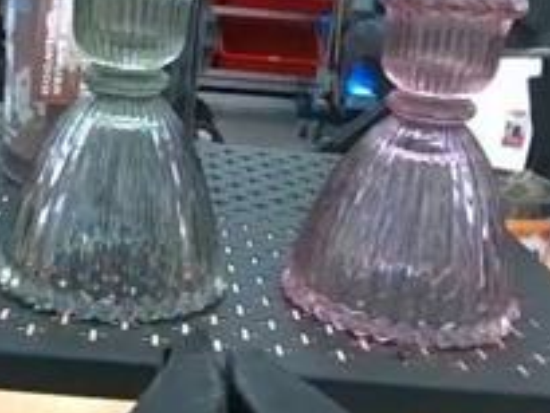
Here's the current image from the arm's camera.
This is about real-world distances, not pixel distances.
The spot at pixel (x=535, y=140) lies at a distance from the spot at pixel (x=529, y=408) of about 58.9 cm.
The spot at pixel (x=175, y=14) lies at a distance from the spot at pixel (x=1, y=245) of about 8.1 cm.
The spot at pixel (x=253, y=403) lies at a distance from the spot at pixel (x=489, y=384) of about 14.8 cm.
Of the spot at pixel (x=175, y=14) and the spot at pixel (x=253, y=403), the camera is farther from the spot at pixel (x=175, y=14).
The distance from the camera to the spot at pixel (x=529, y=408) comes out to 22.3 cm.
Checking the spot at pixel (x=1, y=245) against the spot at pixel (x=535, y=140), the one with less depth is the spot at pixel (x=1, y=245).
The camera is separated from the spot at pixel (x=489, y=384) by 22.3 cm.
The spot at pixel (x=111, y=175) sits 22.7 cm from the camera.
